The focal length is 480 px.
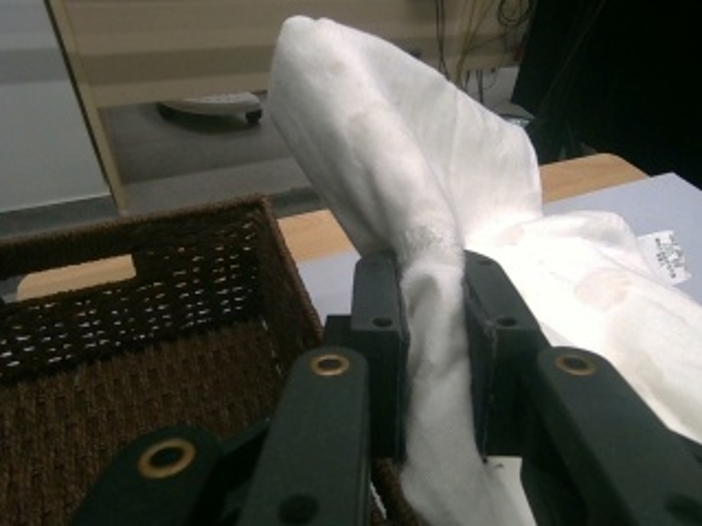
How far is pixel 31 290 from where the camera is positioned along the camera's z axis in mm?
411

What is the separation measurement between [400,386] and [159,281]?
30.4cm

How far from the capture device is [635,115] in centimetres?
136.7

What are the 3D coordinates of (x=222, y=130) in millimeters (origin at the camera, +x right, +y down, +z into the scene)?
(-498, -517, 1878)

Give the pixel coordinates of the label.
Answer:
(667, 257)

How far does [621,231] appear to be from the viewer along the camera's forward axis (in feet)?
0.562

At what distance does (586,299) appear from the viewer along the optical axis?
134 millimetres

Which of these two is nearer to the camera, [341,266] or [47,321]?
[47,321]

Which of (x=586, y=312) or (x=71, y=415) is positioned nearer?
(x=586, y=312)

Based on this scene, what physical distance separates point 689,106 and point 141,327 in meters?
1.391

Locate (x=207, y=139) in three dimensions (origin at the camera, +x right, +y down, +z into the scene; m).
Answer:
(-0.539, -0.466, 1.814)

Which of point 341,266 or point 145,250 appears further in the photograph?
point 341,266

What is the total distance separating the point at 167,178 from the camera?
161.9 cm

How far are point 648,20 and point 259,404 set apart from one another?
1.480 meters

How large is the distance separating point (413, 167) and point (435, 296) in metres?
0.028

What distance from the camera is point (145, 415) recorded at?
332 mm

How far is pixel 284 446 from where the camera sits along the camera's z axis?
56 millimetres

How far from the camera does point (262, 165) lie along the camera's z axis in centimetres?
171.5
